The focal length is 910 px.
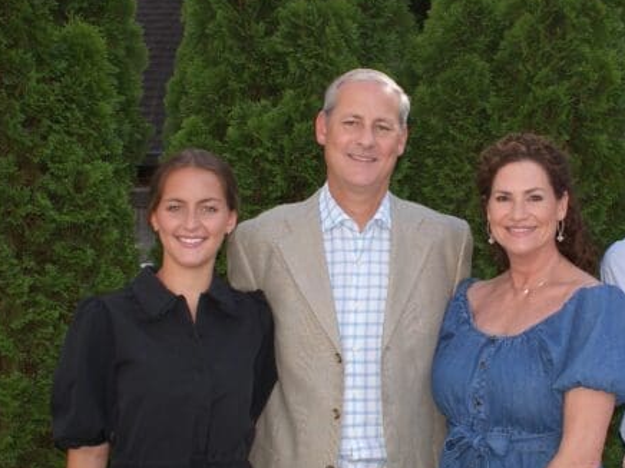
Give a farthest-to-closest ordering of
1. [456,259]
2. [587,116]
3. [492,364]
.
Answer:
1. [587,116]
2. [456,259]
3. [492,364]

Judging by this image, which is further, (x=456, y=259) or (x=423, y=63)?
(x=423, y=63)

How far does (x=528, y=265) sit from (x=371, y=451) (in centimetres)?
65

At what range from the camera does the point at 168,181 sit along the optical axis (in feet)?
7.90

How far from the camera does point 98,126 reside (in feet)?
11.2

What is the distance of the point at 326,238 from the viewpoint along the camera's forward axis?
2.60m

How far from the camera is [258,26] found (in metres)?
3.52

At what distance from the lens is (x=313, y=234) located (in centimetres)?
259

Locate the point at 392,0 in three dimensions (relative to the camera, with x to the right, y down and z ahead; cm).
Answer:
(33, -98, 377)

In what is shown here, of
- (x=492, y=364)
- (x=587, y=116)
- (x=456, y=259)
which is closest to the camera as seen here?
(x=492, y=364)

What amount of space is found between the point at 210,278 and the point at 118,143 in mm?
1176

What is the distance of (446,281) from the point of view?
259 centimetres

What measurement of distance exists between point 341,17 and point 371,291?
133 centimetres

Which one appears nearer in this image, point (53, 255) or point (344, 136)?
point (344, 136)

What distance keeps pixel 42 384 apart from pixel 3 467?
0.99ft

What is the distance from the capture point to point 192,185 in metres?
2.38

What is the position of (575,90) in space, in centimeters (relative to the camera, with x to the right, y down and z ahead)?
(98, -53, 330)

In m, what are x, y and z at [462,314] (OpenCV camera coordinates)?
(0.40, 0.21, 2.39)

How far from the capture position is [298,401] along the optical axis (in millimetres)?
2462

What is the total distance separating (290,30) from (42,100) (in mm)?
914

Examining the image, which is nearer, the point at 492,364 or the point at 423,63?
the point at 492,364

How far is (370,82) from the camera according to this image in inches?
101

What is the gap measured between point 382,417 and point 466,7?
1805 millimetres
